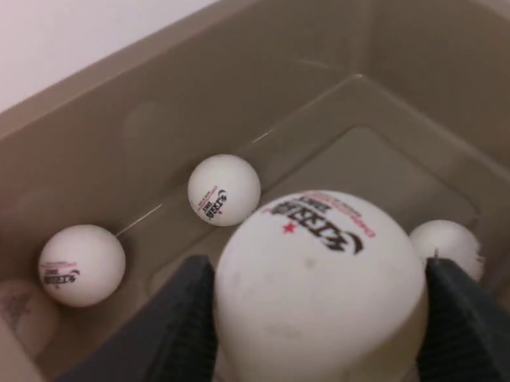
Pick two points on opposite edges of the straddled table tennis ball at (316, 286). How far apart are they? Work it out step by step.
True span ≈ 3.7 cm
Endpoints: (215, 286), (425, 286)
Apparent span = 425 - 215 = 210 px
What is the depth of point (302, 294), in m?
0.093
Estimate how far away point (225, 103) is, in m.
0.359
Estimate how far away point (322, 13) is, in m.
0.378
